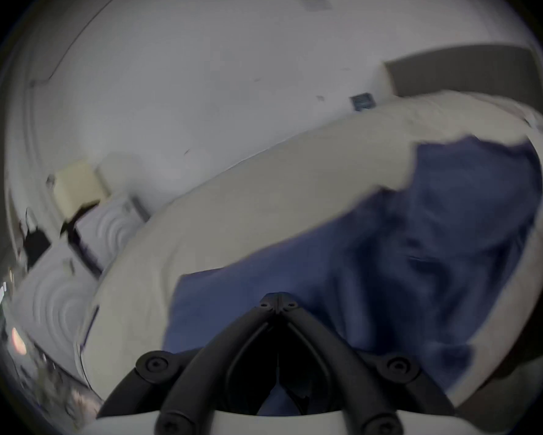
- Is the spot at [189, 123] farther from the camera than the spot at [239, 230], or is it the other way around?
- Looks like the spot at [189, 123].
- Say whether the spot at [295, 86] is located less than 44 centimetres from the camera that shot this. Answer yes or no.
- No.
- Give an estimate of the distance between the spot at [239, 230] and the spot at [179, 157].
- About 96.3 centimetres apart.
